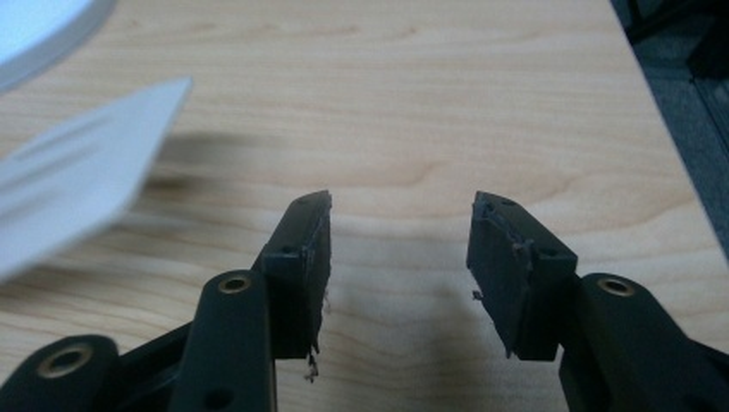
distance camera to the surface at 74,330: 0.118 m
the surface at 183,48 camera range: 0.207 m
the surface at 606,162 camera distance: 0.145 m
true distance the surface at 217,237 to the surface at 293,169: 0.039 m
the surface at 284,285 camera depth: 0.071 m
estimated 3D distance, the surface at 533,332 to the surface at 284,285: 0.049 m
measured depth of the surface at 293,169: 0.151 m
